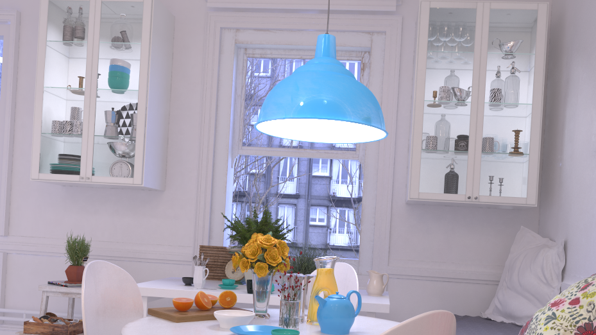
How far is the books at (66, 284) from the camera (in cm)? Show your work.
Edge pixels: (47, 282), (81, 285)
Real span ~ 23.4 cm
Span in pixels = sqrt((81 - 47)**2 + (285 - 282)**2) = 34 px
Focal length ~ 570 px
Distance = focal length * real span / span in pixels = 570 * 23.4 / 34 = 392.3 cm
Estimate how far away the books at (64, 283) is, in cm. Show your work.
Edge pixels: (47, 282), (81, 285)
Real span ~ 23.1 cm
Span in pixels = sqrt((81 - 47)**2 + (285 - 282)**2) = 34 px
Distance = focal length * real span / span in pixels = 570 * 23.1 / 34 = 387.3 cm
